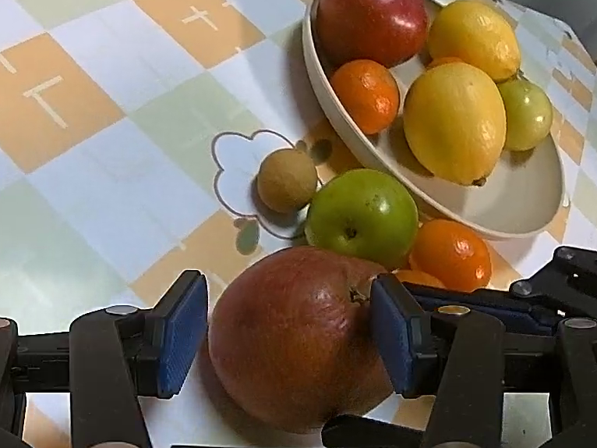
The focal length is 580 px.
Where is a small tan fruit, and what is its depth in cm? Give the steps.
Location: (286, 181)
Edge pixels: (271, 208), (303, 151)
Size in pixels = sqrt((303 - 271)^2 + (208 - 151)^2) = 65 px
Actual size ≈ 2.7 cm
Distance from the camera = focal length * actual size / size in pixels = 580 * 2.7 / 65 = 24.1 cm
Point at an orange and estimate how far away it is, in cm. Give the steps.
Location: (364, 87)
Edge pixels: (349, 62), (389, 124)
Size in pixels = sqrt((389 - 349)^2 + (124 - 62)^2) = 74 px
Actual size ≈ 3.7 cm
Distance from the camera = focal length * actual size / size in pixels = 580 * 3.7 / 74 = 29.0 cm
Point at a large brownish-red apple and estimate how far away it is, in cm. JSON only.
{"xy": [294, 357], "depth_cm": 14.4}
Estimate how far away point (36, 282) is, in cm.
17.4
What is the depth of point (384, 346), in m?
0.128
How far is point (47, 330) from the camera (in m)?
0.166
